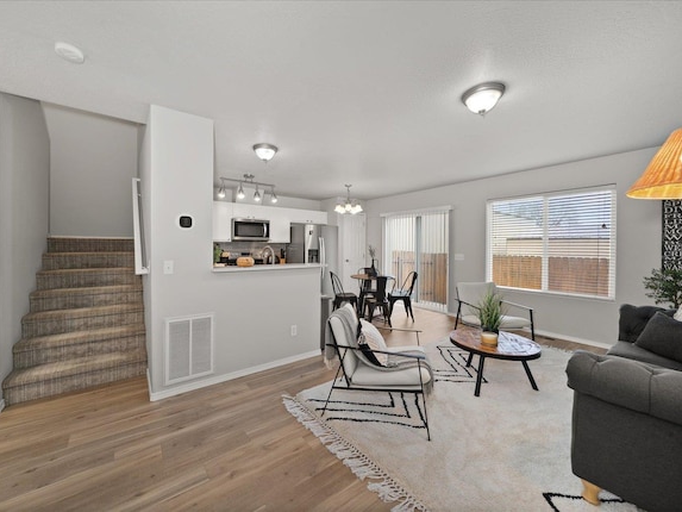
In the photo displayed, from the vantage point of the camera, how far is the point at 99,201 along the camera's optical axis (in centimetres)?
488

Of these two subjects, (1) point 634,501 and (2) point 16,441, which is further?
(2) point 16,441

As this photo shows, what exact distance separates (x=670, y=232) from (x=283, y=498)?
5.21 m

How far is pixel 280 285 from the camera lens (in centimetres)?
343

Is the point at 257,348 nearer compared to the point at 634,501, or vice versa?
the point at 634,501

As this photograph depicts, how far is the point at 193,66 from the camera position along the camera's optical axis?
209cm

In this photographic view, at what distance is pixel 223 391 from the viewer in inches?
111

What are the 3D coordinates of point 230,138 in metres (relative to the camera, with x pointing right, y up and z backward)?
(-1.37, 1.44, -3.57)

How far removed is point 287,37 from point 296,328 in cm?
287

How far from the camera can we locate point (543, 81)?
234cm

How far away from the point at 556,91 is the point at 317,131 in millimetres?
2228

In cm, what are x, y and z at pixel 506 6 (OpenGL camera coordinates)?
(88, 133, -160)

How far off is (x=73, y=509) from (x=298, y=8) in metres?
2.95

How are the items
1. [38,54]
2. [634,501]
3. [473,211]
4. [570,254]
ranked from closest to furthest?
[634,501] → [38,54] → [570,254] → [473,211]

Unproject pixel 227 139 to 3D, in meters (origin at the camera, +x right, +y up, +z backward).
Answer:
(-1.42, 1.44, -3.60)

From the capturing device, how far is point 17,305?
2726 mm

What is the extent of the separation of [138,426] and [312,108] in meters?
3.08

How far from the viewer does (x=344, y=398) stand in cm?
273

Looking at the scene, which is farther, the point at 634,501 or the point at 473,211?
the point at 473,211

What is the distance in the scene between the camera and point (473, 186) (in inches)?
229

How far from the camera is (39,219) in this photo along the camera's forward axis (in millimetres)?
3447

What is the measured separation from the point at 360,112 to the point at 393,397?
108 inches

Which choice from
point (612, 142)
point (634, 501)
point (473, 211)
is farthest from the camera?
point (473, 211)
